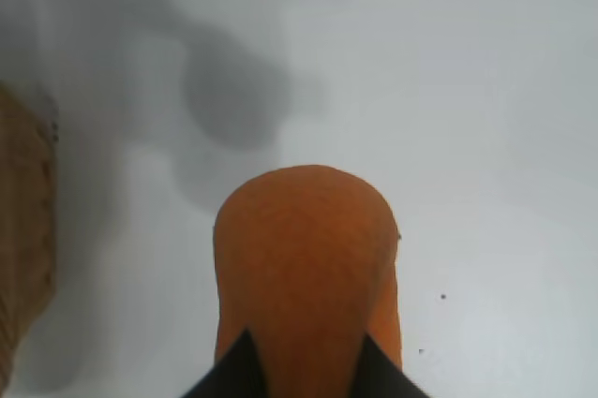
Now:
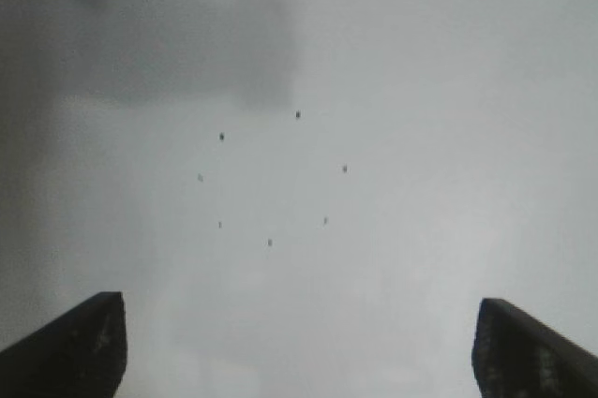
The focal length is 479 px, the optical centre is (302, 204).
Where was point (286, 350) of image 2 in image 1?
out of view
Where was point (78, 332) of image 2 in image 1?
on the gripper
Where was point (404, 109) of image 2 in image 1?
[497, 268]
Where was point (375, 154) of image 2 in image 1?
[466, 308]
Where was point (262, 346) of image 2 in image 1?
out of view
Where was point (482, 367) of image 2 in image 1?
on the gripper
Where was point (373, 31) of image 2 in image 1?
[470, 195]
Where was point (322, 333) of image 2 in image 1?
out of view
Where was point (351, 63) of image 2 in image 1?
[446, 222]
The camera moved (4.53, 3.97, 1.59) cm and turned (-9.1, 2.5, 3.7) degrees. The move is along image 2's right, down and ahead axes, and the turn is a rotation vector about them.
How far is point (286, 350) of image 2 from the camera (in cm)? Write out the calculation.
Same point in image 1: out of view, so can't triangulate
Depth by eye ≈ 32.1 cm
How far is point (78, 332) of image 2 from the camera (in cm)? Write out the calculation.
Same point in image 1: it moves with the camera, so can't triangulate
Depth by eye ≈ 9.7 cm
